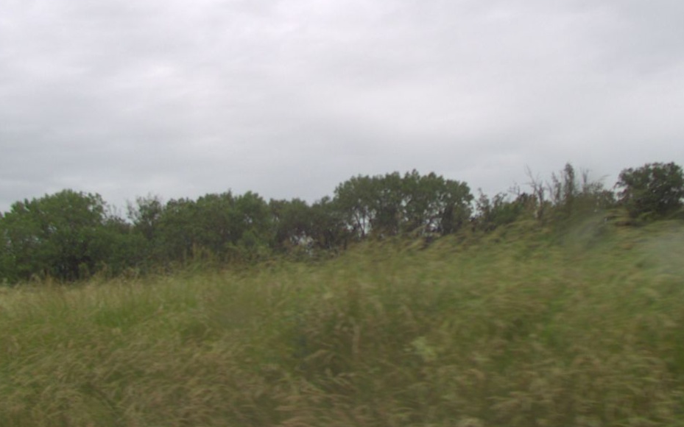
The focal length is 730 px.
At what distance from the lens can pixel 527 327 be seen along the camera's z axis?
15.8 feet

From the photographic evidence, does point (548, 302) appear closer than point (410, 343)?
Yes

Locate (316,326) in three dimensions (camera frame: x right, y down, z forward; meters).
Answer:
(-0.19, 0.83, 5.45)

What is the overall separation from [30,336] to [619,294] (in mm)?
6204

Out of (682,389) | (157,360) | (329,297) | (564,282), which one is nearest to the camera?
(682,389)

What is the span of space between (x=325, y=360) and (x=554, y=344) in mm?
1658

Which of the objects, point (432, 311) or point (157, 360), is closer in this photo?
point (432, 311)

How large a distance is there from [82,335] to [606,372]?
18.4 feet

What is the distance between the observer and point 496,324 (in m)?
5.03

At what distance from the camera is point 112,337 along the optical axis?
719cm

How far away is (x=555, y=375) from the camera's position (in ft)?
14.8

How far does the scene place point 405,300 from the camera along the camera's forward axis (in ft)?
18.6

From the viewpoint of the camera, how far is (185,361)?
21.3ft

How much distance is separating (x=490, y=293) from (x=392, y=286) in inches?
29.3

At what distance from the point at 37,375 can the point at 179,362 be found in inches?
69.3

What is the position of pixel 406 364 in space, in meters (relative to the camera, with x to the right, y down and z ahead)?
(0.45, 1.01, 5.02)

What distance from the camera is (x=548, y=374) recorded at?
14.8 feet

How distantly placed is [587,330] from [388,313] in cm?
145

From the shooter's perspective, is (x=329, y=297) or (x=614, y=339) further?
(x=329, y=297)

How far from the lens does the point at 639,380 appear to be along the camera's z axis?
12.2 ft

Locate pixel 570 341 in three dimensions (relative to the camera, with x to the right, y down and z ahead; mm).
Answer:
(1459, 801, 4722)

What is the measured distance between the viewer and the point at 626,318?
439cm

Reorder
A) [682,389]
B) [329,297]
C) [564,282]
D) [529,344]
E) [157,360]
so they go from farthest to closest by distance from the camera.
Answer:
[157,360] → [329,297] → [564,282] → [529,344] → [682,389]
